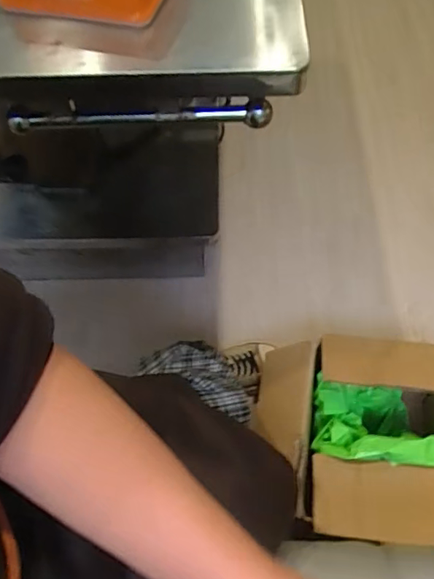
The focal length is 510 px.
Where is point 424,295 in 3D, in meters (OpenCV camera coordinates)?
(0.470, 0.013, 1.174)

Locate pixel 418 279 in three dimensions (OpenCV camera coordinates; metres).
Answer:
(0.463, -0.024, 1.192)

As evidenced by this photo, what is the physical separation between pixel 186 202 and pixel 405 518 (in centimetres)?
64.9

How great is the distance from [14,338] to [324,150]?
3.283 feet

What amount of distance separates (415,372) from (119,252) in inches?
23.56

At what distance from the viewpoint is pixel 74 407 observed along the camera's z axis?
310 mm

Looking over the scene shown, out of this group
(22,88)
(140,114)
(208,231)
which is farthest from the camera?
(208,231)

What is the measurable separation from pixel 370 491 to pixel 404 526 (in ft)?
0.191

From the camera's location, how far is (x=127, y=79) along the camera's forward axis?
455 mm

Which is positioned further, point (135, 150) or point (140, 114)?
point (135, 150)

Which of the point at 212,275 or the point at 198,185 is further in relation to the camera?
the point at 212,275

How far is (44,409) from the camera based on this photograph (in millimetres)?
305

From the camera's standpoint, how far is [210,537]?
291mm

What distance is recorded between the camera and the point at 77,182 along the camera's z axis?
1.077 metres

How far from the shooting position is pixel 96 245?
1.003m

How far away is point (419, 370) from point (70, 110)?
0.581 meters

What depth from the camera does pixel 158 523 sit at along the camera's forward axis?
0.960 ft

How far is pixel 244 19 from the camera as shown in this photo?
664 millimetres

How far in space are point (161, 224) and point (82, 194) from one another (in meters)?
0.190

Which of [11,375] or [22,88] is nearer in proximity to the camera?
[11,375]

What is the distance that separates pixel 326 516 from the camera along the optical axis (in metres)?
0.712

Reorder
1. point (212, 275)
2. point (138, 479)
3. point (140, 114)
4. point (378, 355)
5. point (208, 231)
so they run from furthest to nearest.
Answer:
point (212, 275), point (208, 231), point (378, 355), point (140, 114), point (138, 479)

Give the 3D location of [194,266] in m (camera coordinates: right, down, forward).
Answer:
(-0.050, -0.051, 1.114)
